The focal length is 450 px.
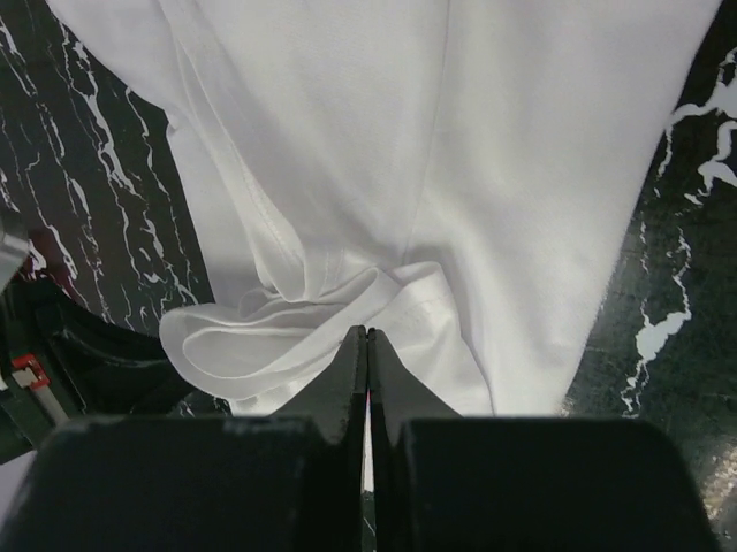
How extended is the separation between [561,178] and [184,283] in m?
0.258

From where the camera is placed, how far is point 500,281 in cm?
20.3

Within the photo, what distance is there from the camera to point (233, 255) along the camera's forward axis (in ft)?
0.894

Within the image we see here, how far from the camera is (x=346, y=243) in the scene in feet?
0.715

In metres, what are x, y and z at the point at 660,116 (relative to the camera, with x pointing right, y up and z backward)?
(0.096, 0.055, -0.149)

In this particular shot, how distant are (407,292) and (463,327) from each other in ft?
0.113

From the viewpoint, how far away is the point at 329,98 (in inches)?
7.78

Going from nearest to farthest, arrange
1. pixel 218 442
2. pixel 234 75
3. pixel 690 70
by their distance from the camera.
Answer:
pixel 218 442, pixel 690 70, pixel 234 75

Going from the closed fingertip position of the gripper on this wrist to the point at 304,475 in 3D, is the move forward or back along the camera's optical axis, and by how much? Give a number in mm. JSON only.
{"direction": "back", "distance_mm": 115}

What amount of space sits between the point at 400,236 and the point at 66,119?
0.793ft

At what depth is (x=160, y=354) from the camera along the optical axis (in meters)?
0.270

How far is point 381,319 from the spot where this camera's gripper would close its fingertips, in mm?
70

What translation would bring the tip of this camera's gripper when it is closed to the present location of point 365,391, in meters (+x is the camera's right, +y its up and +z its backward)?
(0.000, -0.004, 0.056)

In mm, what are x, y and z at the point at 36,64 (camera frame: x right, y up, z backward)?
(-209, 134, -277)

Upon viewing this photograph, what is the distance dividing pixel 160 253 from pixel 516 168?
250mm

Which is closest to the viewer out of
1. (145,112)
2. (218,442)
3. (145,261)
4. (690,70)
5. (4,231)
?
(218,442)

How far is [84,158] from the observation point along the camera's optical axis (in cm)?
30.2

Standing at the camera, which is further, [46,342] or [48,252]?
[48,252]

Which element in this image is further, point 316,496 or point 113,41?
point 113,41

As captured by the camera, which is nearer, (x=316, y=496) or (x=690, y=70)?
(x=316, y=496)

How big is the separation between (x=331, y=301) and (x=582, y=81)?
14.4cm

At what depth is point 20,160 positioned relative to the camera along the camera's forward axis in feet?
1.114

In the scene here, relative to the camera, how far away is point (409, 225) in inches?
8.24

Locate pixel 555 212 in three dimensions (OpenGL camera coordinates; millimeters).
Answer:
(73, 28, -180)

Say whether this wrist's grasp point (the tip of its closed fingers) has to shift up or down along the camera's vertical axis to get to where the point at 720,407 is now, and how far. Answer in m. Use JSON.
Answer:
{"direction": "down", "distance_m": 0.035}

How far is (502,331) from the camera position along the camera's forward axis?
0.699 ft

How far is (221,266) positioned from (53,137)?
154 mm
